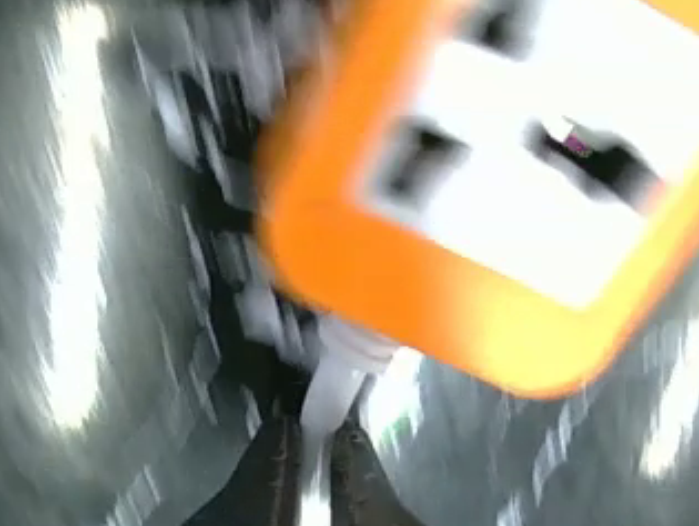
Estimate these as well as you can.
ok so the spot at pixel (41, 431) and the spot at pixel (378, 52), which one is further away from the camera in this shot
the spot at pixel (41, 431)
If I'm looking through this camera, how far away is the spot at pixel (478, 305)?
about 0.104 meters
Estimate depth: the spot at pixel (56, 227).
about 0.130 meters
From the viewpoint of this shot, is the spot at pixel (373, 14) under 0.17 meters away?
yes
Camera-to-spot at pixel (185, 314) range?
about 0.138 meters
